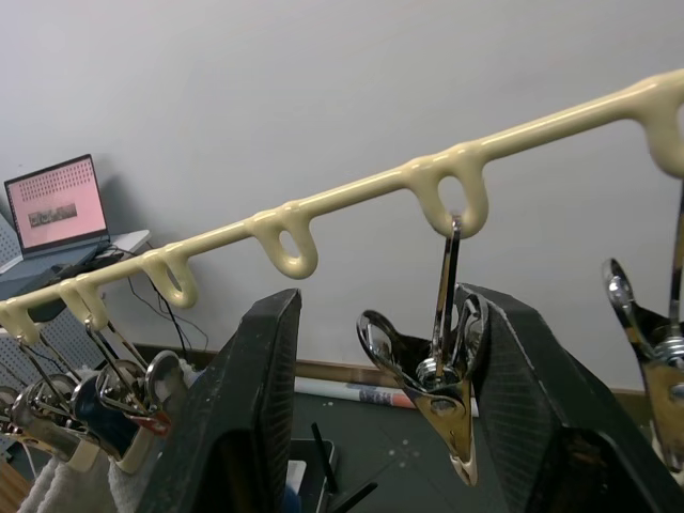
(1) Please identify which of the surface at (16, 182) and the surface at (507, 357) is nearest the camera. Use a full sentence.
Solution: Depth-wise, of the surface at (16, 182) and the surface at (507, 357), the nearer is the surface at (507, 357).
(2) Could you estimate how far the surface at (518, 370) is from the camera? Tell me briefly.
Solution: The depth of the surface at (518, 370) is 7.1 cm.
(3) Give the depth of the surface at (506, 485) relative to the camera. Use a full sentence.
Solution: Looking through the camera, the surface at (506, 485) is about 7.6 cm away.
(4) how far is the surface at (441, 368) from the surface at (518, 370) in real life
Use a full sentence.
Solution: The distance of the surface at (518, 370) from the surface at (441, 368) is about 2.5 cm.
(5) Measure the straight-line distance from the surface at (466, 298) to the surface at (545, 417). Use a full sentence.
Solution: The vector from the surface at (466, 298) to the surface at (545, 417) has a length of 3.6 cm.
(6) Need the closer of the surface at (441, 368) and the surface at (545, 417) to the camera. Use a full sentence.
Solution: Of the surface at (441, 368) and the surface at (545, 417), the lower depth value goes to the surface at (545, 417).
